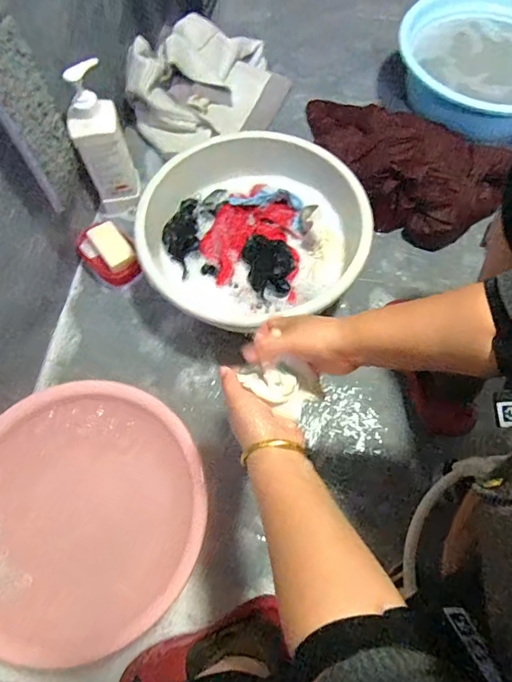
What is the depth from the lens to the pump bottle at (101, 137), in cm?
80.9
